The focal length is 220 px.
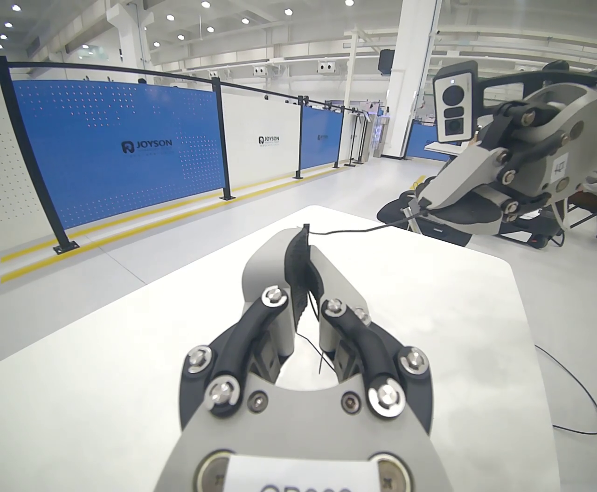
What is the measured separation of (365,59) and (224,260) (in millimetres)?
6011

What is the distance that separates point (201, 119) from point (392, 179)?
3009mm

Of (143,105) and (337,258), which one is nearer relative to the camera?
(337,258)

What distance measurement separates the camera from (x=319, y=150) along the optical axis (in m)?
3.810

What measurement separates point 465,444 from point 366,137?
5.268 meters

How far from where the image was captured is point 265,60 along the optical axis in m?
4.889

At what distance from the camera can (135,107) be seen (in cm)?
153.0

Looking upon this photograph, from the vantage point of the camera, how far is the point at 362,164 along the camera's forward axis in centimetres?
488.0

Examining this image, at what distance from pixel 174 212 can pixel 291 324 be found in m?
2.315

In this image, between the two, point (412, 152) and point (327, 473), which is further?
point (412, 152)

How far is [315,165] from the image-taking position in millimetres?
3879

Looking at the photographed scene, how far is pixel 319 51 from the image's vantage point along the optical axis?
4.672 metres

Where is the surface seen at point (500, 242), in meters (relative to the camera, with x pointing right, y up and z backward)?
(1.853, 0.028, -2.015)

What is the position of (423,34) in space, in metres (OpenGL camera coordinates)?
(1.900, 3.374, -3.276)

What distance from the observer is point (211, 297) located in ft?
1.207

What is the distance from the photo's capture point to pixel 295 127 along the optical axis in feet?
10.340
